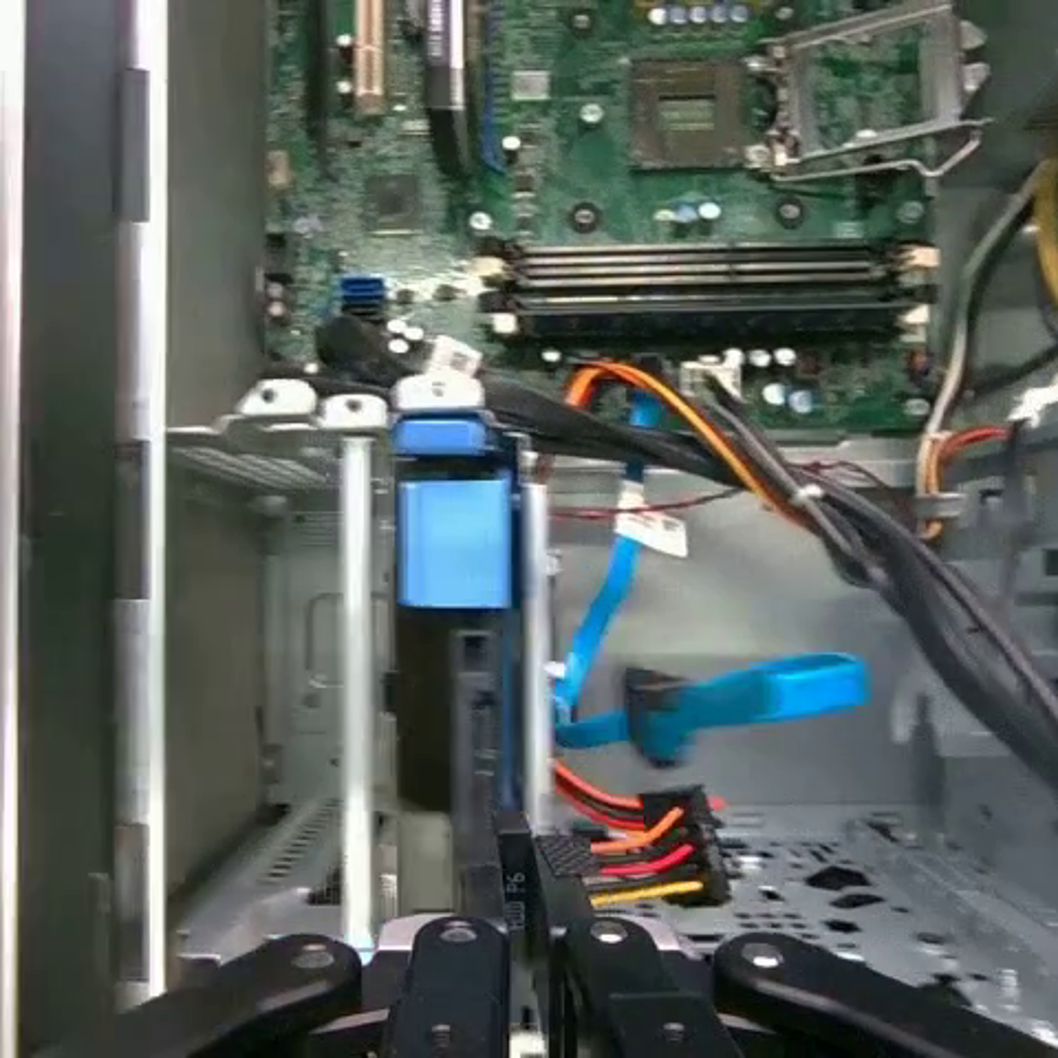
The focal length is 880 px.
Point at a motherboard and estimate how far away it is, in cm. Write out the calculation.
Position in the image: (552, 186)
Opposite edges: (271, 205), (927, 218)
Apparent size = sqrt((927 - 271)^2 + (218 - 205)^2) = 656 px
Actual size: about 24.1 cm
Distance = focal length * actual size / apparent size = 880 * 24.1 / 656 = 32.3 cm
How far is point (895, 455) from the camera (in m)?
0.319
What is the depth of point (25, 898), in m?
0.166
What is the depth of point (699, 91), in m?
0.320
